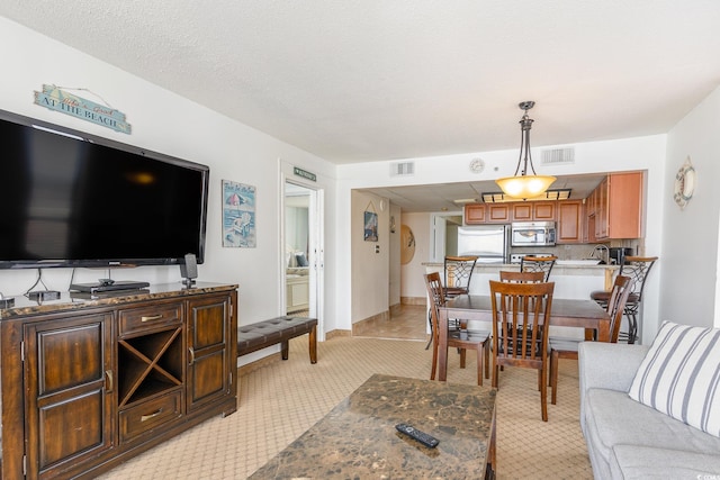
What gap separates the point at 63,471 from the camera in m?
1.71

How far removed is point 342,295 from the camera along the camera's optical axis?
5.17 m

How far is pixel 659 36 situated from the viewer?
2010mm

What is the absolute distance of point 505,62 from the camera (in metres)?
2.31

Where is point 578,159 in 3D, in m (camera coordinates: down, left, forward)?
(-0.88, -2.37, 4.06)

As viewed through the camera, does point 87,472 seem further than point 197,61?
No

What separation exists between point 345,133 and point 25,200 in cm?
259

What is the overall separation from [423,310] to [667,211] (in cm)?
439

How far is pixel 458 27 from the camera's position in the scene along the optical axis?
1.95 metres

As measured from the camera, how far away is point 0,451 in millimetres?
1535

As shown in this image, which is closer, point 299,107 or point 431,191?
point 299,107

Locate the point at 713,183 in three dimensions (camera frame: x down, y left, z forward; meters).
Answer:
(-0.40, -2.53, 2.68)

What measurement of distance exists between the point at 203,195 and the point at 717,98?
372cm

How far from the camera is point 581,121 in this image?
3.38m

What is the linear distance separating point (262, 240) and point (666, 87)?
3.49 m

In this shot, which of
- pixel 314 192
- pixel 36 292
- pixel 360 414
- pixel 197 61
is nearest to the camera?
pixel 360 414

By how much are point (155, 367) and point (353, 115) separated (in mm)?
2388

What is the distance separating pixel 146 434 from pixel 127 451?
0.37ft

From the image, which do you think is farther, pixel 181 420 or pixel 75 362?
pixel 181 420

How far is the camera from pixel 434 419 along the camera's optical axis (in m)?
1.55

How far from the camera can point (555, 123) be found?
134 inches

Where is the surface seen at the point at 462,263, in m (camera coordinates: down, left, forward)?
(0.30, -1.30, 4.73)

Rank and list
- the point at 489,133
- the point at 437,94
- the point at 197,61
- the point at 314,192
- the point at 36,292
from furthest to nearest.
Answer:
the point at 314,192 > the point at 489,133 > the point at 437,94 > the point at 197,61 > the point at 36,292
